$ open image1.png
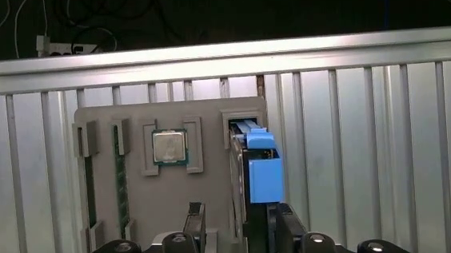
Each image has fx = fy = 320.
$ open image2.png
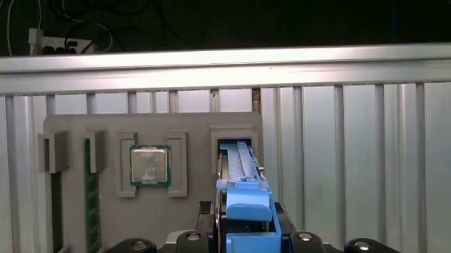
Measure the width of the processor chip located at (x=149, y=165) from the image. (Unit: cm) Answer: 3.6 centimeters
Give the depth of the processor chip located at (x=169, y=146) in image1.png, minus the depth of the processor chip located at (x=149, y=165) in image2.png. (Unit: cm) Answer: 4.4 centimeters
